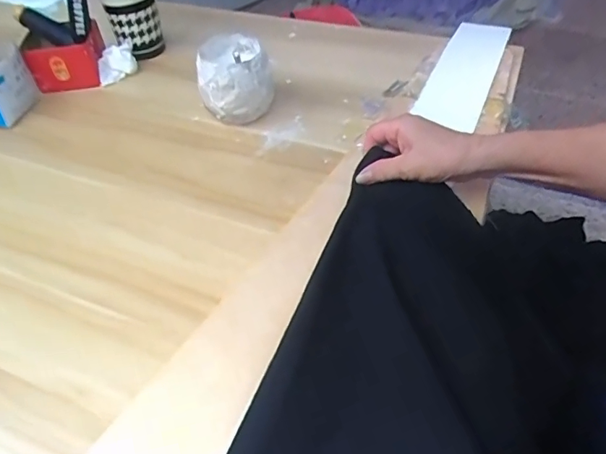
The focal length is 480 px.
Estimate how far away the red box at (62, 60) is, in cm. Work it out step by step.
Edges: (24, 61), (104, 45)
Actual size ≈ 11.8 cm
Size in pixels = sqrt((104 - 24)^2 + (61 - 45)^2) = 82 px
Distance from the camera = focal length * actual size / size in pixels = 480 * 11.8 / 82 = 69.1 cm
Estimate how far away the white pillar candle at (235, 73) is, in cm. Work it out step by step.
Edges: (235, 33), (235, 125)
Actual size ≈ 11.3 cm
Size in pixels = 125 - 33 = 92 px
Distance from the camera = focal length * actual size / size in pixels = 480 * 11.3 / 92 = 59.0 cm
